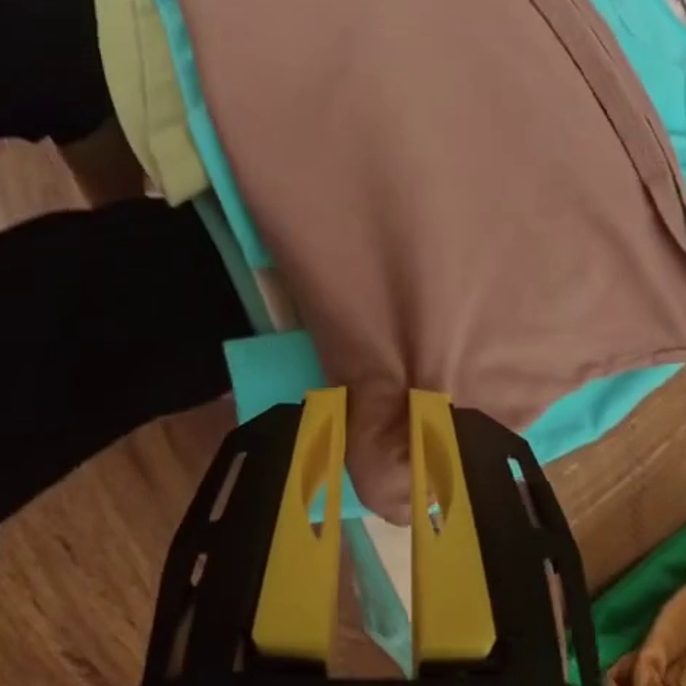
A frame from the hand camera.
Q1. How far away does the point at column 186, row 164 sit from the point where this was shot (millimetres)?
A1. 176 mm.

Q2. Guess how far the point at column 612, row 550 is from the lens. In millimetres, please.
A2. 278 mm.

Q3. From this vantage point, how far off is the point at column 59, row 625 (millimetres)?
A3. 688 mm.

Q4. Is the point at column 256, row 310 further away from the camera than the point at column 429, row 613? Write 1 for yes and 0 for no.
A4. 1

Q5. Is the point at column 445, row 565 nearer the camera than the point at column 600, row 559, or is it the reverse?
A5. The point at column 445, row 565.

